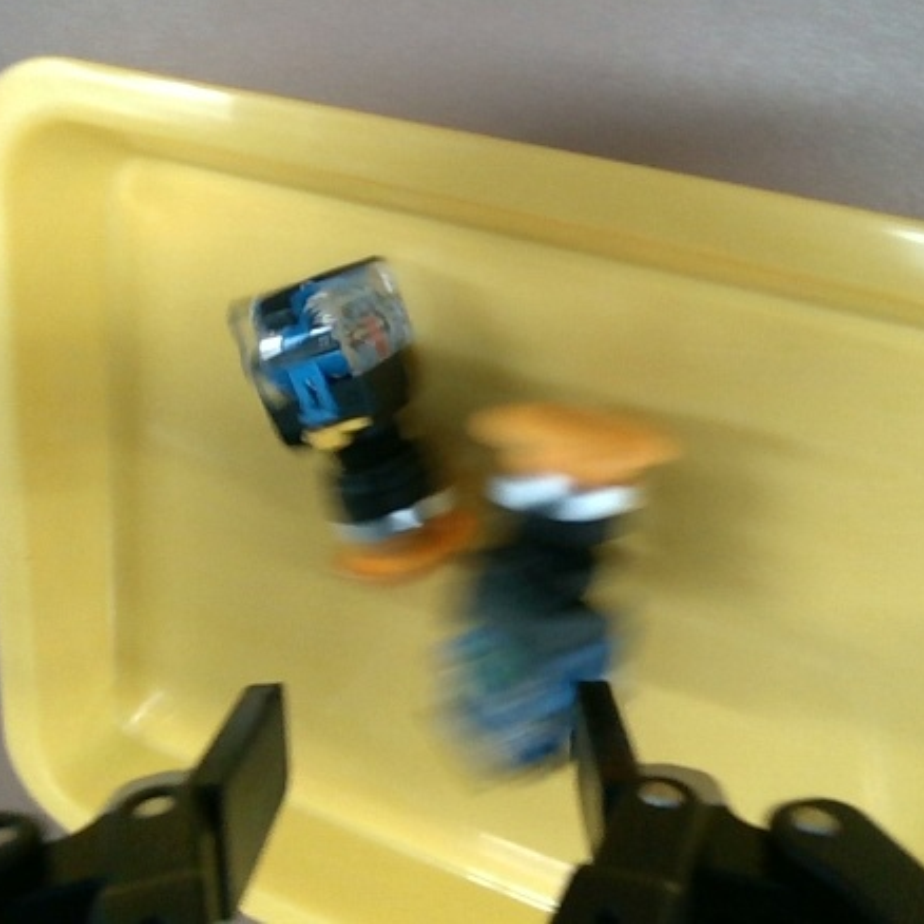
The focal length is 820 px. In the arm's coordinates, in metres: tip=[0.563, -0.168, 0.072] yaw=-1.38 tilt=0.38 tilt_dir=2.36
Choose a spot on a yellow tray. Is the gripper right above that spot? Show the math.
Yellow tray: at (882, 585)
Spot straight below the gripper: (457, 666)
Gap right in the picture ≈ 0.092 m
Gap up in the picture ≈ 0.005 m
Picture right, in the arm's axes = (cos(yaw), sin(yaw)) = (cos(-1.38), sin(-1.38)) = (0.190, -0.982)
Picture up, in the arm's axes = (-sin(yaw), cos(yaw)) = (0.982, 0.190)
Move = gap right × picture right + gap up × picture up = 0.092 × (0.190, -0.982) + 0.005 × (0.982, 0.190) = (0.022, -0.089) m
New position = tip + move = (0.563, -0.168) + (0.022, -0.089) = (0.585, -0.257) m
Length of the move = √(0.022² + (-0.089)²) = 0.092 m
Lined up (within 0.02 m)? 0.092 ≥ 0.02, so no
